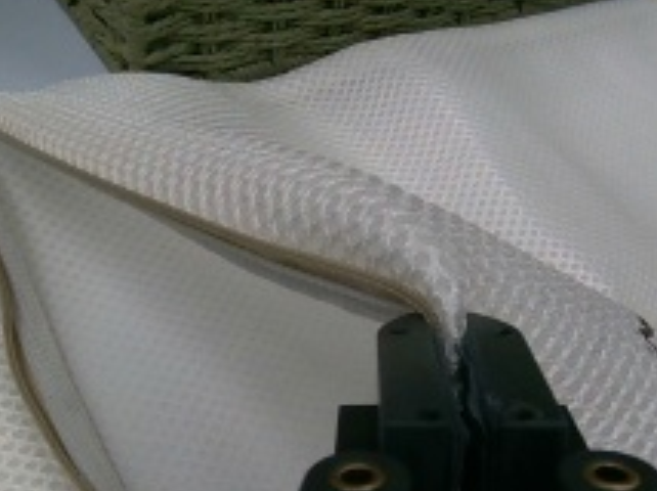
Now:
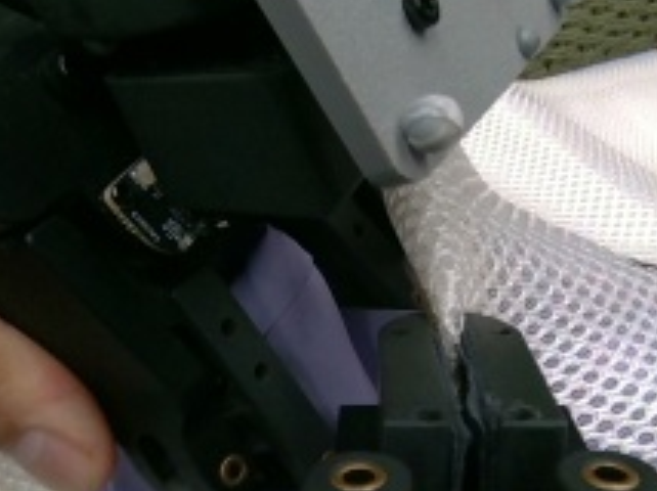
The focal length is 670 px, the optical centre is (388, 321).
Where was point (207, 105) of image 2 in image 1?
moved
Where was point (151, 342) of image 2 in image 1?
moved
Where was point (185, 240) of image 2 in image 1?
moved
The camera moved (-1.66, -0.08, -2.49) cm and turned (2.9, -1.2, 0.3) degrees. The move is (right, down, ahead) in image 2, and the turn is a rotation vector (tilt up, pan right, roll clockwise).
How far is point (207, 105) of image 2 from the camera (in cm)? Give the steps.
Match in image 1: it moved, so can't triangulate
Depth by eye: about 6.6 cm
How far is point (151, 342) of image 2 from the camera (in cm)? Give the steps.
Match in image 1: it moved, so can't triangulate
Depth by eye: about 8.8 cm
